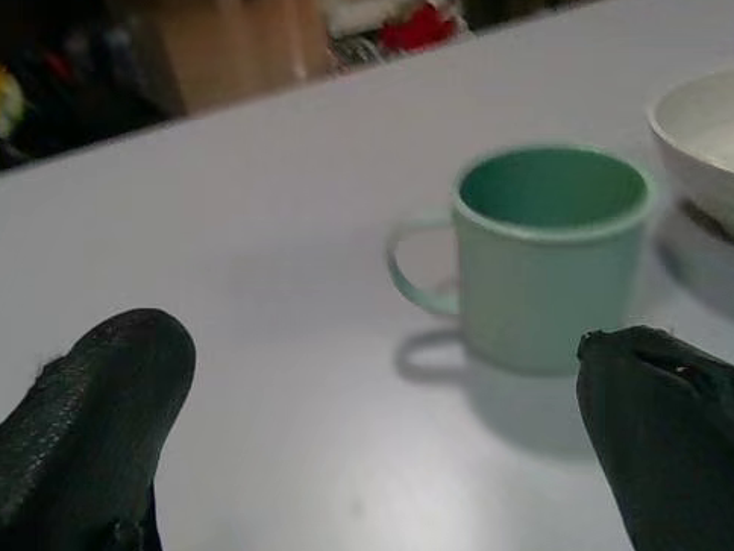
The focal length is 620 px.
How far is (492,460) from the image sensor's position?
0.845 ft

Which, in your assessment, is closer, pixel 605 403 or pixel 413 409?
pixel 605 403

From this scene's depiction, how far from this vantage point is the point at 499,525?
23.6cm

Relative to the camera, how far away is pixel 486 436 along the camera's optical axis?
26.7 centimetres

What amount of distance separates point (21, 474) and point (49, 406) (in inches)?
0.39

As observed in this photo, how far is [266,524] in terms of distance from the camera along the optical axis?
0.801ft

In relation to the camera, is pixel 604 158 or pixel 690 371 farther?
pixel 604 158

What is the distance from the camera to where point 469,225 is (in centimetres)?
25.5

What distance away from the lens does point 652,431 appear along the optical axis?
8.2cm

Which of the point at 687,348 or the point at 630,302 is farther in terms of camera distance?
the point at 630,302

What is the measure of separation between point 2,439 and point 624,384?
79mm

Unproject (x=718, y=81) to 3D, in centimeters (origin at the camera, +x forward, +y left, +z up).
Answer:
(38.0, -20.8, 11.5)

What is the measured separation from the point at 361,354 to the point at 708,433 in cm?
24.5

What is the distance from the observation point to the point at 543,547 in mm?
228

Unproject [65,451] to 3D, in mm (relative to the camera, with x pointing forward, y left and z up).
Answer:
(62, 31, -18)

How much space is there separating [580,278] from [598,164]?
67mm

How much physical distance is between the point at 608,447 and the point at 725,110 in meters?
0.364

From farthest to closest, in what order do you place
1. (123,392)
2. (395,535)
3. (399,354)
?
(399,354) > (395,535) > (123,392)

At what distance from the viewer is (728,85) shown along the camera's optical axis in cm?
38.3

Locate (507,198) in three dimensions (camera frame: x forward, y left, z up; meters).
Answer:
(0.303, -0.067, 0.037)

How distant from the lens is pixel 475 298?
0.278 metres

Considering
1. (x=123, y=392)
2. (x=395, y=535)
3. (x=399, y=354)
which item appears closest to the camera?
(x=123, y=392)

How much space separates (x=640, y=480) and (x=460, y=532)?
6.53 inches
